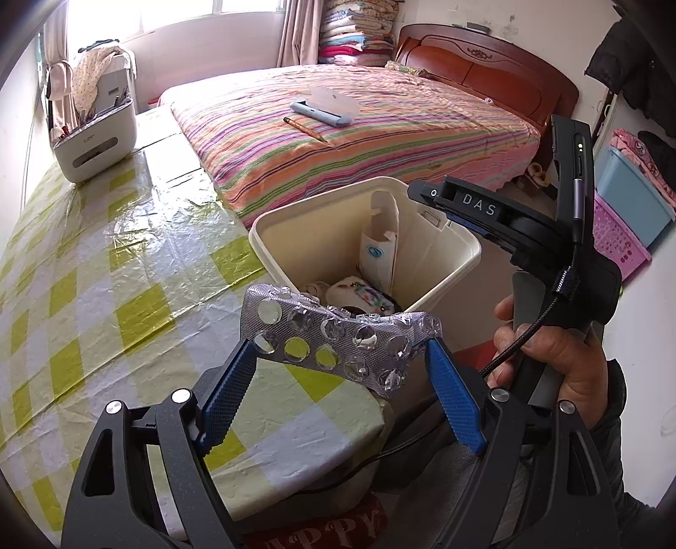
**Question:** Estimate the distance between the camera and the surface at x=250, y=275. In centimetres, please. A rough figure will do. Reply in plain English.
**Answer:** Relative to the camera, the surface at x=250, y=275 sits at a depth of 22 centimeters.

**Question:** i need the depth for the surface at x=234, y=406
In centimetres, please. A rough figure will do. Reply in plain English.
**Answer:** The estimated depth of the surface at x=234, y=406 from the camera is 9 centimeters.

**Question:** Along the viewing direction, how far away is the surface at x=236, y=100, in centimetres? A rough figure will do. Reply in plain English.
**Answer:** Relative to the camera, the surface at x=236, y=100 sits at a depth of 60 centimeters.

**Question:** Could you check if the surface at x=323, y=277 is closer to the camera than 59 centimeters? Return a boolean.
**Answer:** True

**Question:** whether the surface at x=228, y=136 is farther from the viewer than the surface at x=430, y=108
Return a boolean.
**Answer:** False

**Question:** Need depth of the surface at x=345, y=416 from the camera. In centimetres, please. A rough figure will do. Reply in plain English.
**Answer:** Relative to the camera, the surface at x=345, y=416 sits at a depth of 15 centimeters.

